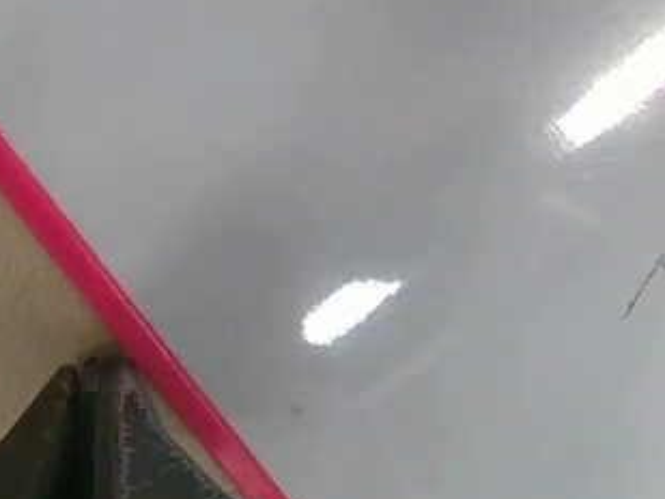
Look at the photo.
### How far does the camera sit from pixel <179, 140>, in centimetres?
13 centimetres

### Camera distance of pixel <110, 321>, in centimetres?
14 centimetres

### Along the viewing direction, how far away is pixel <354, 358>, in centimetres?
15 centimetres

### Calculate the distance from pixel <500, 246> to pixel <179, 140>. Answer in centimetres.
5 centimetres

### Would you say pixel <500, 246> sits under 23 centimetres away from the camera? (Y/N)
Y

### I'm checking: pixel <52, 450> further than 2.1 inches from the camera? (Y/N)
Y

